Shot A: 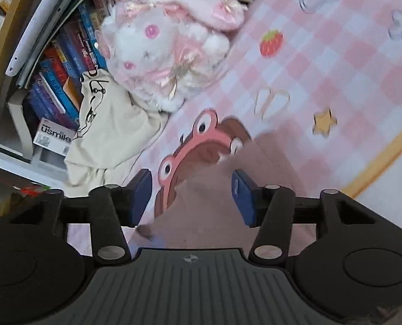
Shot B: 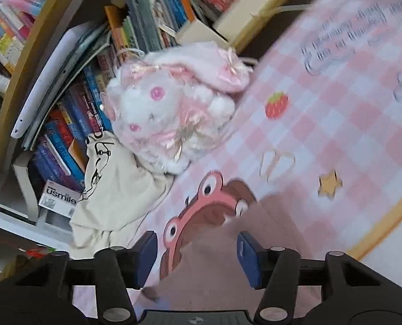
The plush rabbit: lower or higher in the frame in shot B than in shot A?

lower

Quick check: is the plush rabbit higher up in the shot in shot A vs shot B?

yes

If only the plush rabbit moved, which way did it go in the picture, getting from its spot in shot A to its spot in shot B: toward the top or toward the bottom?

toward the bottom

